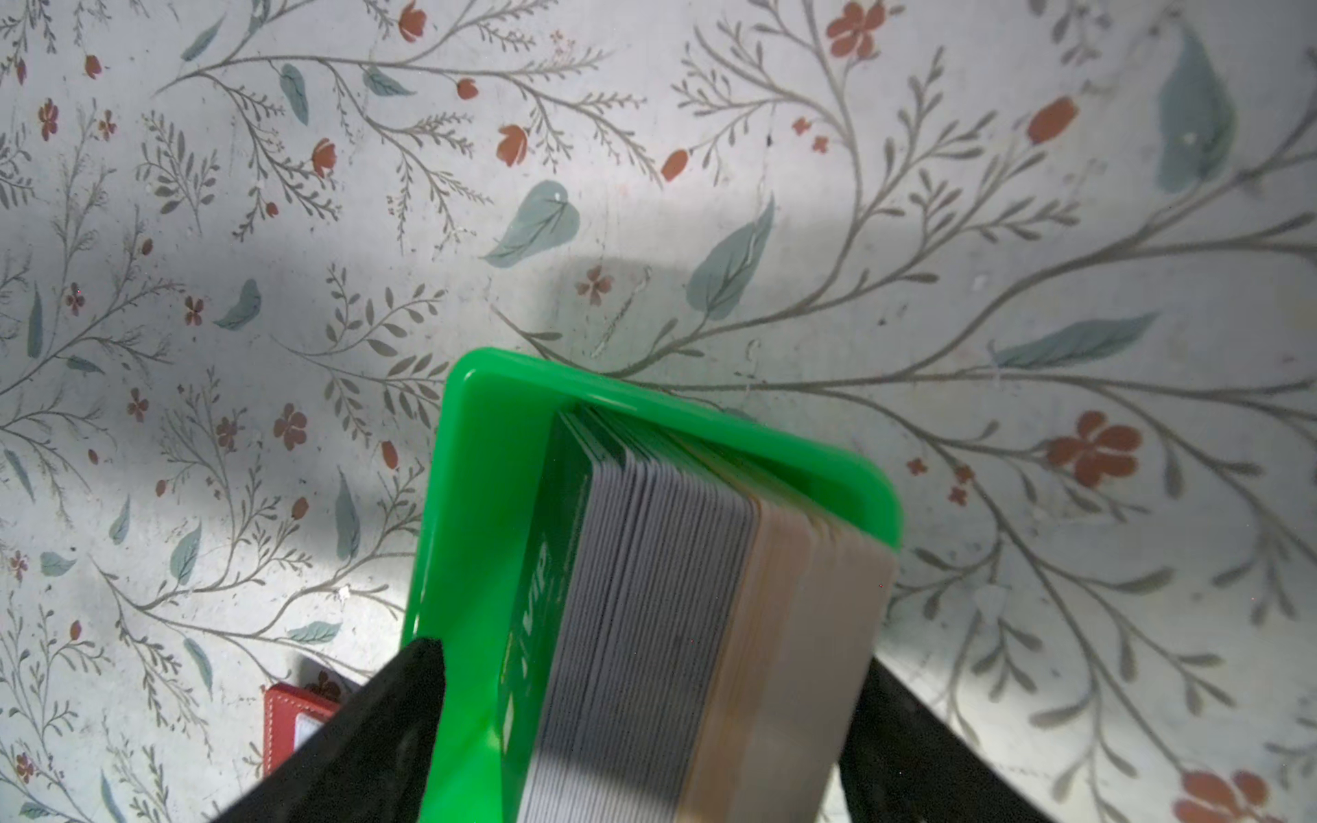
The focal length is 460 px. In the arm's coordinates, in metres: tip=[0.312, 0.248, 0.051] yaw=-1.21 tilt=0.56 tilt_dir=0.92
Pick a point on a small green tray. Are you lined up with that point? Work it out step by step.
Small green tray: at (482, 407)
Going straight down, the gripper lands at: (631, 665)
Gap right in the image ≈ -0.036 m
Gap up in the image ≈ 0.049 m
Image right, in the arm's axes = (cos(yaw), sin(yaw)) = (cos(-1.21), sin(-1.21)) = (0.353, -0.936)
Image up, in the arm's axes = (-sin(yaw), cos(yaw)) = (0.936, 0.353)
Move = gap right × image right + gap up × image up = -0.036 × (0.353, -0.936) + 0.049 × (0.936, 0.353) = (0.033, 0.051) m
New position = tip + move = (0.312, 0.248) + (0.033, 0.051) = (0.345, 0.299) m
Length of the move = √(0.033² + 0.051²) = 0.061 m
Lined up (within 0.02 m)? 0.061 ≥ 0.02, so no
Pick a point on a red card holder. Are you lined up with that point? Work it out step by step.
Red card holder: at (299, 710)
Going straight down, the gripper lands at: (631, 665)
Gap right in the image ≈ -0.137 m
Gap up in the image ≈ -0.054 m
Image right, in the arm's axes = (cos(yaw), sin(yaw)) = (cos(-1.21), sin(-1.21)) = (0.353, -0.936)
Image up, in the arm's axes = (-sin(yaw), cos(yaw)) = (0.936, 0.353)
Move = gap right × image right + gap up × image up = -0.137 × (0.353, -0.936) + (-0.054) × (0.936, 0.353) = (-0.099, 0.109) m
New position = tip + move = (0.312, 0.248) + (-0.099, 0.109) = (0.213, 0.357) m
Length of the move = √((-0.099)² + 0.109²) = 0.147 m
Lined up (within 0.02 m)? 0.147 ≥ 0.02, so no
